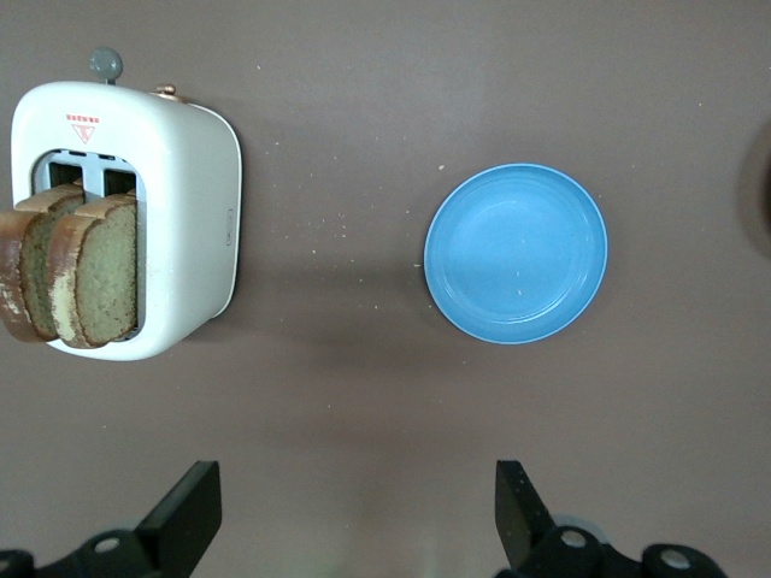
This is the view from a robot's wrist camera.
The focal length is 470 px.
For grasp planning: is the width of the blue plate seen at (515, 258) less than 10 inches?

Yes.

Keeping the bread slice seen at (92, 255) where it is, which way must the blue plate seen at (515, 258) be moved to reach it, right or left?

Left.

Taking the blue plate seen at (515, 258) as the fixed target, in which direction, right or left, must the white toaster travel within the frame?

Right.

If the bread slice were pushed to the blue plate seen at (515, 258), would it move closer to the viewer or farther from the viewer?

Farther.

